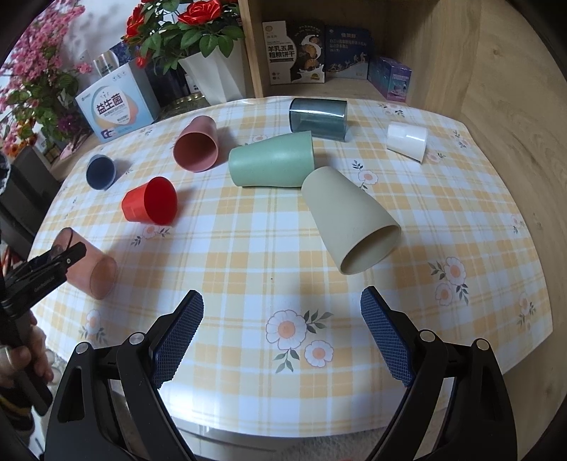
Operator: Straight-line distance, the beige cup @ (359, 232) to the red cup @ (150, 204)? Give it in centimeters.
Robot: Straight line: 23.4 centimeters.
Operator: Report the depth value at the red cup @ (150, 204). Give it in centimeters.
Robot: It's about 23.4 centimeters away.
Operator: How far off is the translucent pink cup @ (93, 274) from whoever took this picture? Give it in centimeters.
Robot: It's about 19.0 centimeters away.
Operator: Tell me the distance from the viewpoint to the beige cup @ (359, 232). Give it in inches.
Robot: It's about 6.5 inches away.
